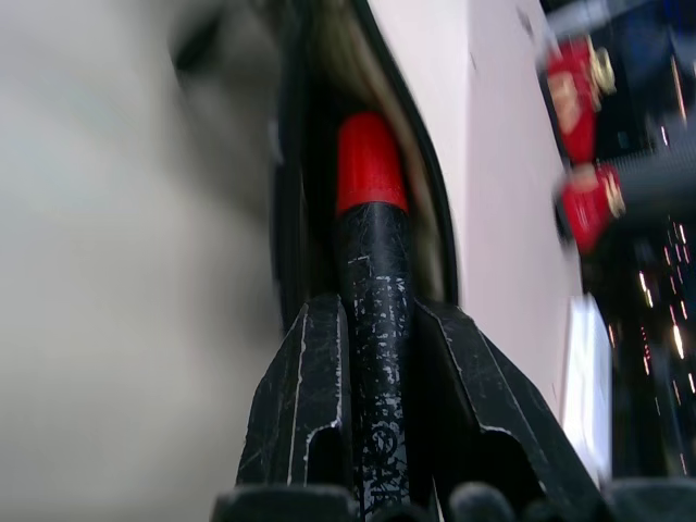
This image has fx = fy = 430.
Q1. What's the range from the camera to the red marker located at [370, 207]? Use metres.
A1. about 0.100m

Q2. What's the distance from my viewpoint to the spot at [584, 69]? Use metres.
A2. about 0.599m

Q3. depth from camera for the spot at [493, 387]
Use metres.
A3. about 0.063m

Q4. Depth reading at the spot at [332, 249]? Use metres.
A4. about 0.110m

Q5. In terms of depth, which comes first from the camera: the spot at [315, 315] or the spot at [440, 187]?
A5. the spot at [315, 315]

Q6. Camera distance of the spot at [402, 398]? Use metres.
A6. about 0.073m

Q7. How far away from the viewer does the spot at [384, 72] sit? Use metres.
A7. about 0.111m

